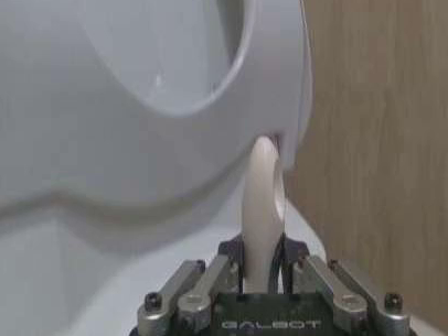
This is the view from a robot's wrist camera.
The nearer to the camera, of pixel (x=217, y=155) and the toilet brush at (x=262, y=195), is the toilet brush at (x=262, y=195).
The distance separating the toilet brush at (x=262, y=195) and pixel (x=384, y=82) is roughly 21.6 inches.
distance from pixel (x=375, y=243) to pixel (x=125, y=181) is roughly 22.0 inches
